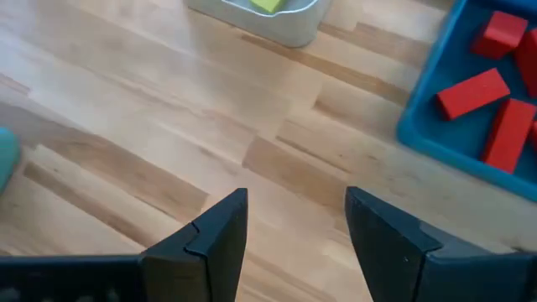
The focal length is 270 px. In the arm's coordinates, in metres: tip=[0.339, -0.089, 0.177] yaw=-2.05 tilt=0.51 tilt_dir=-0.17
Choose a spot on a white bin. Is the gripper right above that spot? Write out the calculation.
White bin: pixel (288, 28)
Spot straight below the gripper: (313, 190)
Error right in the image ≈ -0.020 m
Error up in the image ≈ 0.158 m
Image right, in the arm's axes = (cos(yaw), sin(yaw)) = (cos(-2.05), sin(-2.05)) = (-0.461, -0.887)
Image up, in the arm's axes = (-sin(yaw), cos(yaw)) = (0.887, -0.461)
Move = error right × image right + error up × image up = -0.020 × (-0.461, -0.887) + 0.158 × (0.887, -0.461) = (0.149, -0.055) m
Target = tip + move = (0.339, -0.089) + (0.149, -0.055) = (0.488, -0.144) m
Distance to move = √(0.149² + (-0.055)²) = 0.159 m
Lined up (within 0.02 m)? 0.159 ≥ 0.02, so no
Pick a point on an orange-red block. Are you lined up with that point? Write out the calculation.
Orange-red block: pixel (513, 121)
Spot straight below the gripper: (313, 190)
Error right in the image ≈ 0.189 m
Error up in the image ≈ 0.066 m
Image right, in the arm's axes = (cos(yaw), sin(yaw)) = (cos(-2.05), sin(-2.05)) = (-0.461, -0.887)
Image up, in the arm's axes = (-sin(yaw), cos(yaw)) = (0.887, -0.461)
Move = error right × image right + error up × image up = 0.189 × (-0.461, -0.887) + 0.066 × (0.887, -0.461) = (-0.029, -0.198) m
Target = tip + move = (0.339, -0.089) + (-0.029, -0.198) = (0.310, -0.287) m
Distance to move = √((-0.029)² + (-0.198)²) = 0.200 m
Lined up (within 0.02 m)? 0.200 ≥ 0.02, so no
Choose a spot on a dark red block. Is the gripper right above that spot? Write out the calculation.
Dark red block: pixel (483, 88)
Spot straight below the gripper: (313, 190)
Error right in the image ≈ 0.169 m
Error up in the image ≈ 0.100 m
Image right, in the arm's axes = (cos(yaw), sin(yaw)) = (cos(-2.05), sin(-2.05)) = (-0.461, -0.887)
Image up, in the arm's axes = (-sin(yaw), cos(yaw)) = (0.887, -0.461)
Move = error right × image right + error up × image up = 0.169 × (-0.461, -0.887) + 0.100 × (0.887, -0.461) = (0.011, -0.196) m
Target = tip + move = (0.339, -0.089) + (0.011, -0.196) = (0.350, -0.285) m
Distance to move = √(0.011² + (-0.196)²) = 0.196 m
Lined up (within 0.02 m)? 0.196 ≥ 0.02, so no
